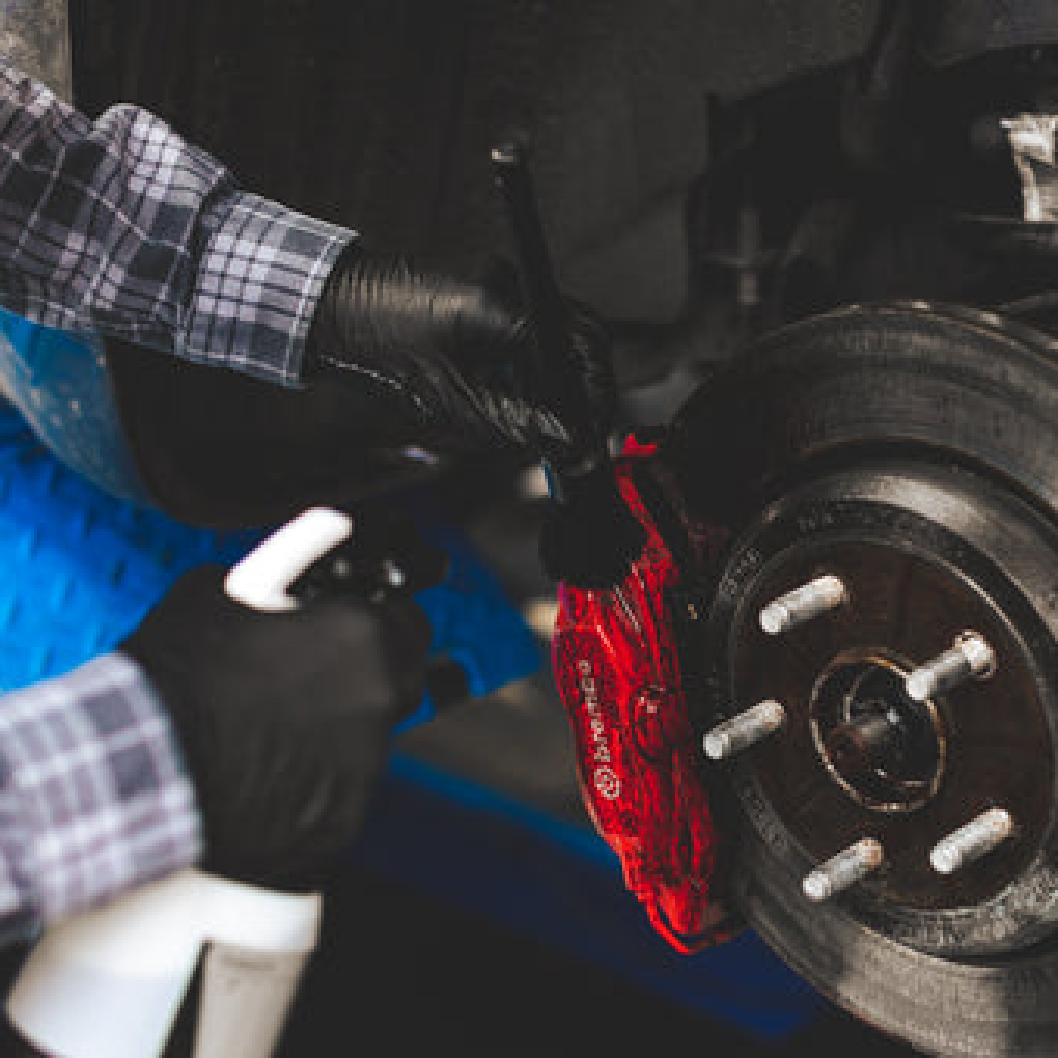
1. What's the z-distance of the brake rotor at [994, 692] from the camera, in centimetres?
The depth is 100.4 cm.
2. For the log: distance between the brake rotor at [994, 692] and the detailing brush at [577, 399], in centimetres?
Around 21.0 cm.
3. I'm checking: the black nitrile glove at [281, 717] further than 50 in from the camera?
No.
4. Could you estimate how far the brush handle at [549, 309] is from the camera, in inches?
Estimated at 38.1 in.
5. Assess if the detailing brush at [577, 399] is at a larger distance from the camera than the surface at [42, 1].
No.
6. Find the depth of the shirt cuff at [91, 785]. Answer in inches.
Roughly 33.1 in from the viewpoint.
